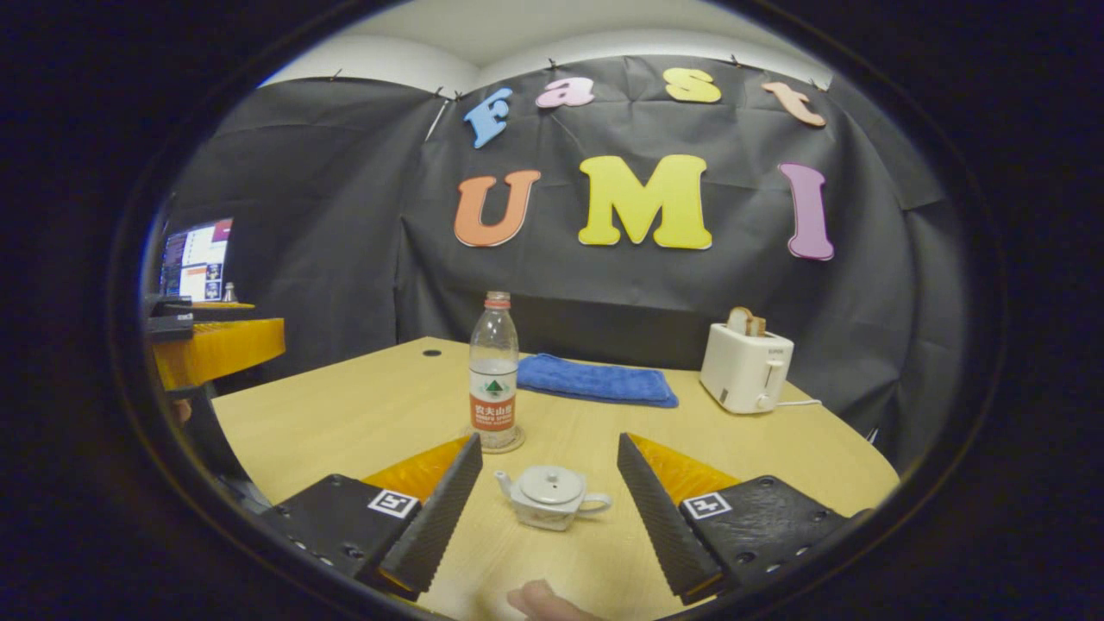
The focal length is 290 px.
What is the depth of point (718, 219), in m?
0.56
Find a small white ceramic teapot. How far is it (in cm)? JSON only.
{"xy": [546, 494], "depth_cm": 18.7}
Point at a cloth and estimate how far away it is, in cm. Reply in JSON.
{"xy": [615, 385], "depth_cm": 55.0}
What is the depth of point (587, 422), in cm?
44.0
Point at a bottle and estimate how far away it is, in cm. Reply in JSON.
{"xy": [492, 359], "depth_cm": 30.2}
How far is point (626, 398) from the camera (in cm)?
51.0
